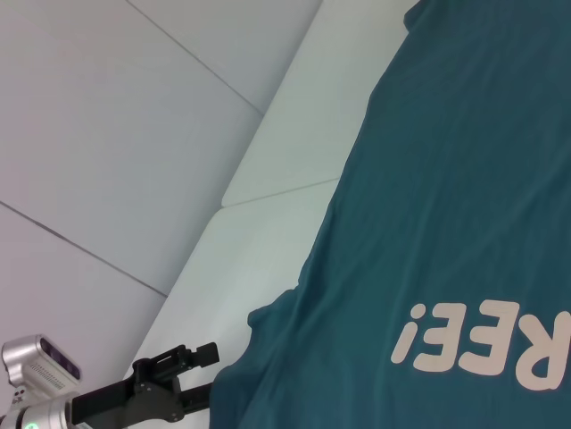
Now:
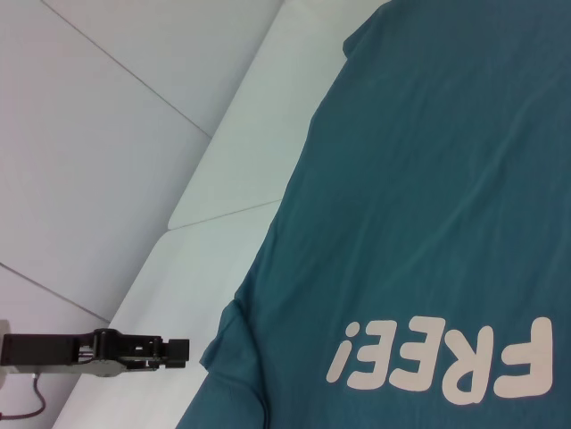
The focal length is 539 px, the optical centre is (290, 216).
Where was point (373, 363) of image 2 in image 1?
[441, 345]
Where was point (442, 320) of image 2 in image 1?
[516, 304]
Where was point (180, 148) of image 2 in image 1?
[234, 126]
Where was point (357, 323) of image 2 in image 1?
[422, 305]
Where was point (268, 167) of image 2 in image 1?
[324, 146]
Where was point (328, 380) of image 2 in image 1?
[393, 360]
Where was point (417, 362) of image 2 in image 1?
[489, 346]
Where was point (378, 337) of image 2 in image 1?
[446, 320]
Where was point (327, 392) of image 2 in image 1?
[392, 373]
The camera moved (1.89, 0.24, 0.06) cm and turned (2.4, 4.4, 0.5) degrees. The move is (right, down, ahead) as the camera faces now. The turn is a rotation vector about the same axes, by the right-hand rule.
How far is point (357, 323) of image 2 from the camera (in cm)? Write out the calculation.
Match in image 1: (422, 305)
Lens distortion: small
With the camera's turn undone = (422, 305) rotated by (-2.4, -4.4, -0.5) degrees = (381, 326)
Shift in x = 381 − 357 = 24 px
Pixels from centre = 381 − 290 = 91 px
Depth = (focal length × move right − pixels from centre × move ahead) / shift = (539 × 1.89 − 91 × 0.06) / 24 = (1018.71 − 5.46) / 24 = 1013.25 / 24 = 42.2 cm
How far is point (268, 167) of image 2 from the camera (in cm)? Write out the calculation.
Match in image 1: (324, 146)
Lens distortion: small
With the camera's turn undone = (324, 146) rotated by (-2.4, -4.4, -0.5) degrees = (282, 169)
Shift in x = 282 − 268 = 14 px
Pixels from centre = 282 − 290 = -8 px
Depth = (focal length × move right − pixels from centre × move ahead) / shift = (539 × 1.89 − (-8) × 0.06) / 14 = (1018.71 − (-0.48)) / 14 = 1019.19 / 14 = 72.8 cm
